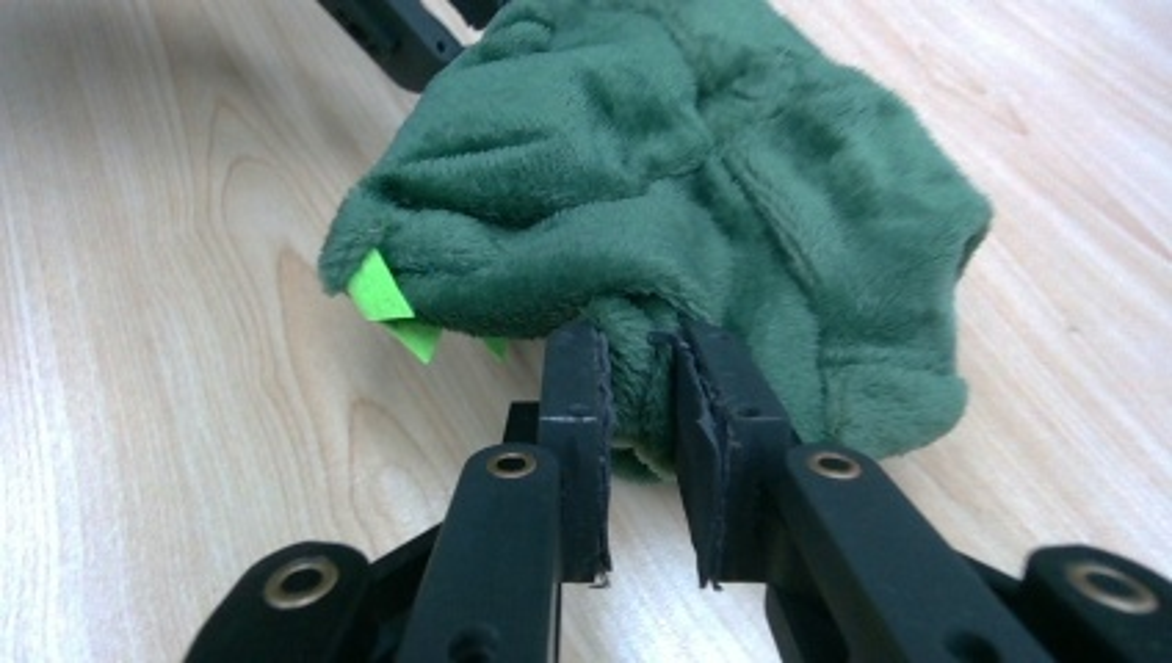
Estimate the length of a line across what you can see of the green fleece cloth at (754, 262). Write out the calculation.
Real span ≈ 13.5 cm
Edge pixels: (431, 84), (954, 372)
Apparent span = √((954 − 431)² + (372 − 84)²) = 597 px
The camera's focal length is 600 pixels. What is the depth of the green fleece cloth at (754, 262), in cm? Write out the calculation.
Depth = focal length × real span / apparent span = 600 × 13.5 / 597 = 13.6 cm
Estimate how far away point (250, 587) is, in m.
0.055
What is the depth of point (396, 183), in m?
0.116
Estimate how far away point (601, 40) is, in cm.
15.0
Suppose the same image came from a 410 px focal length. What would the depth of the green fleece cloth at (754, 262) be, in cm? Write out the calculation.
Depth = focal length × real span / apparent span = 410 × 13.5 / 597 = 9.3 cm
